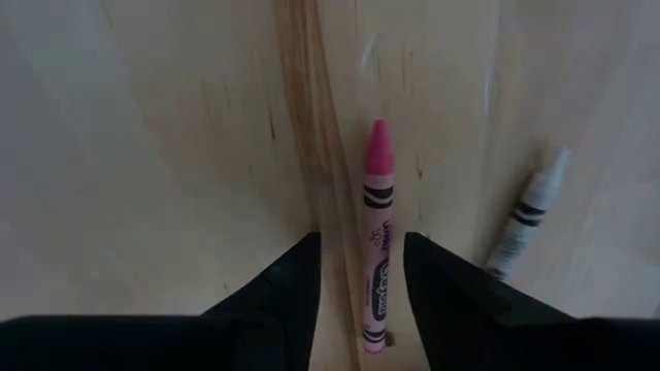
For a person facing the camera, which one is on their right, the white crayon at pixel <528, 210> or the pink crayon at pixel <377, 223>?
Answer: the pink crayon
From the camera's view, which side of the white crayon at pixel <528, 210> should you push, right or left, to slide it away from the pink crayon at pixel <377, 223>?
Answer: left
